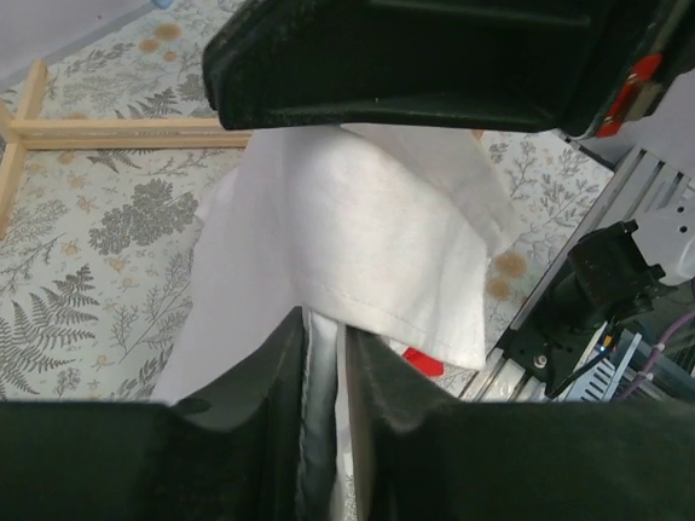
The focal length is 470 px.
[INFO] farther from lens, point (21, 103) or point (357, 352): Point (21, 103)
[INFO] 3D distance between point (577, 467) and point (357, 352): 3.0 inches
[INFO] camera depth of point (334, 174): 4.1 inches
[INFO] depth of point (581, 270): 18.2 inches
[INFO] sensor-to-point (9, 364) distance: 18.2 inches
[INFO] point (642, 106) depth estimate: 4.3 inches
